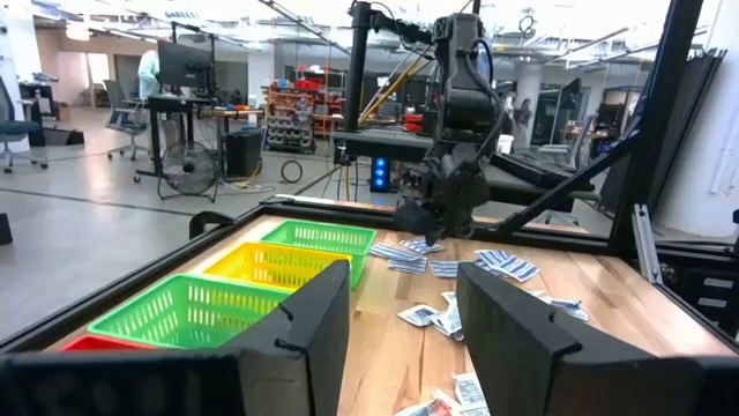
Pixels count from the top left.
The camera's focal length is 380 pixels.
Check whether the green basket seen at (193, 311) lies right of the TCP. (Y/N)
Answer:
N
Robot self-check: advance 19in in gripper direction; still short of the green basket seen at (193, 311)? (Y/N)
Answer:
N
